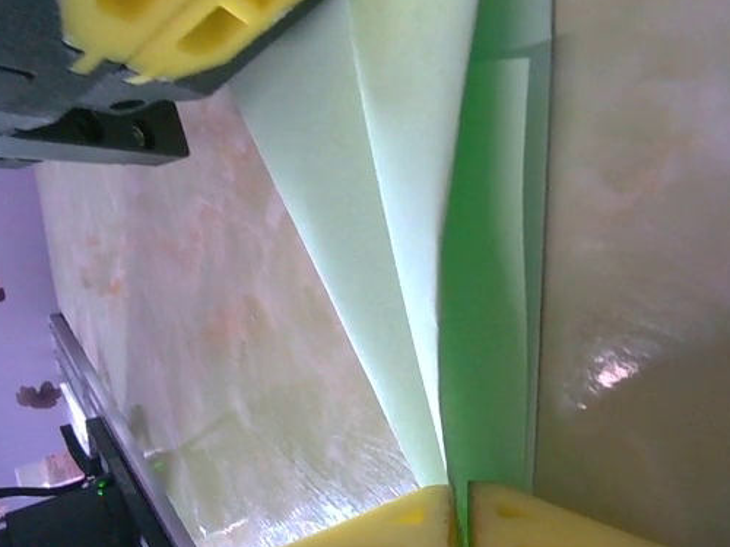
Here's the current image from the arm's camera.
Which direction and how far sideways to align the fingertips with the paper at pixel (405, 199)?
left: 0.4in
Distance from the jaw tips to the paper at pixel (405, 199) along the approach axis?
roughly 0.9in
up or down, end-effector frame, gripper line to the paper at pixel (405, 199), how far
up: 1.8in
